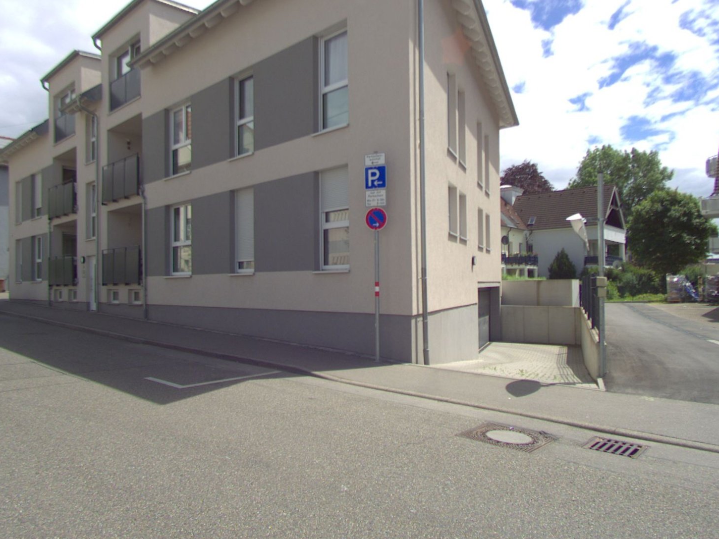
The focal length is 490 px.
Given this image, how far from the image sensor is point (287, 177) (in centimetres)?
1118

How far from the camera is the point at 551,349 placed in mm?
17753

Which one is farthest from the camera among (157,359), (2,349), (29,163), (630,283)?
(630,283)

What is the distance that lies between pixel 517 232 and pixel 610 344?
46.8m

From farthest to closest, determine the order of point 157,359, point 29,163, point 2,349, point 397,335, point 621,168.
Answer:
point 621,168 > point 29,163 > point 2,349 > point 157,359 > point 397,335

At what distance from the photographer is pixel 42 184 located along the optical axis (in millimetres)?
22336

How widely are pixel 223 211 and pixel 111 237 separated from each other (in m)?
7.39

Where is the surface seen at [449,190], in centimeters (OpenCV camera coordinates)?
(218, -186, 1208)

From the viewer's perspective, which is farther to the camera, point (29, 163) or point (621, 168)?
point (621, 168)

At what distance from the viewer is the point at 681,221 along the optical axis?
40802 millimetres

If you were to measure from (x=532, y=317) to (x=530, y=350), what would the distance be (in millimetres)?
2235

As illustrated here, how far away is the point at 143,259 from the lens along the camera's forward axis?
1555 cm

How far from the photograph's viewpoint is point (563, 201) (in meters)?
54.2

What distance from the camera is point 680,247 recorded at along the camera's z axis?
40.5 metres

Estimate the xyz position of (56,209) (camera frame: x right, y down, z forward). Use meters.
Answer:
(-12.85, -2.48, 20.66)

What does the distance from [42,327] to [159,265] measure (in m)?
4.59

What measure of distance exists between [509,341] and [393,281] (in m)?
12.9

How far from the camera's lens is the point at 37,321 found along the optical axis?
55.6ft

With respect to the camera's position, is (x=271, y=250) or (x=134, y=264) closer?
(x=271, y=250)

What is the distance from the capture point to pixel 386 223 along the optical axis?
29.7 feet

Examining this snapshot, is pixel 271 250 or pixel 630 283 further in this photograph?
pixel 630 283

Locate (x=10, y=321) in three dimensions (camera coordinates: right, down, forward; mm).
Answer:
(-12440, 1816, 17315)

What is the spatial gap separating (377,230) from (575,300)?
13.3 m
